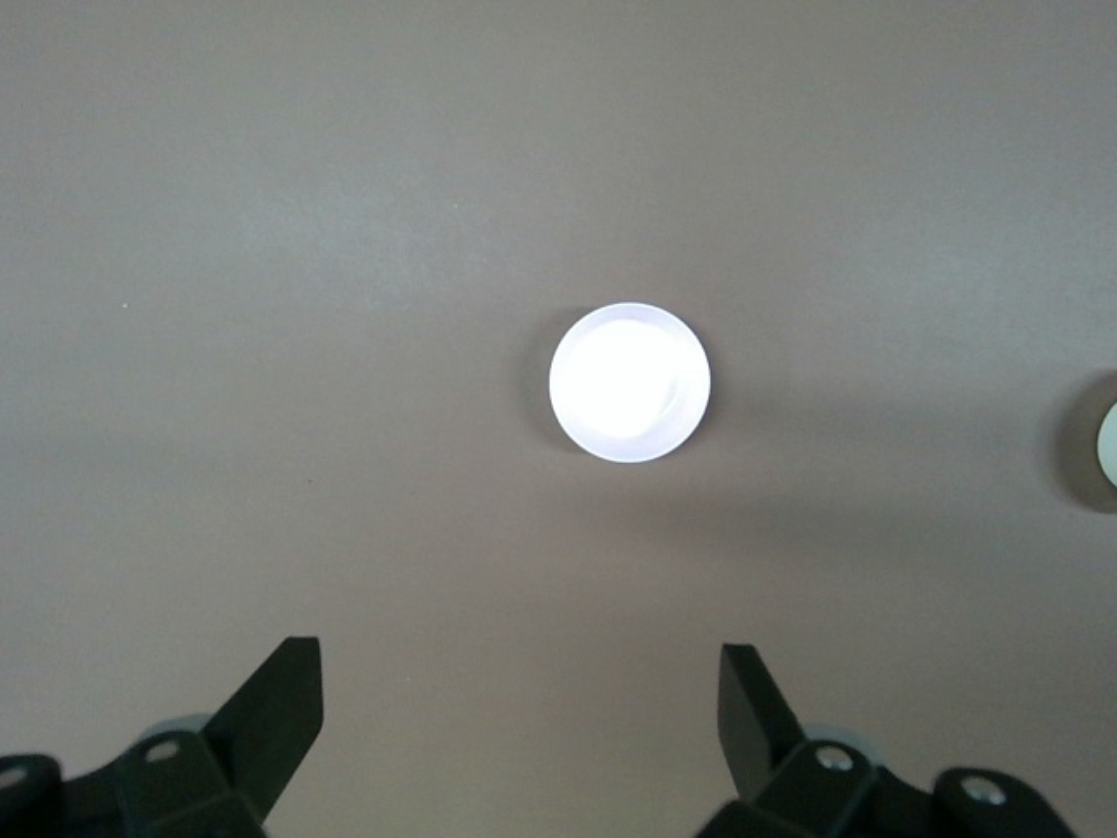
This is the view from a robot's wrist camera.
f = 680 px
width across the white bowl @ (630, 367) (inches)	4.8
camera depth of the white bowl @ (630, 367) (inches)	20.7
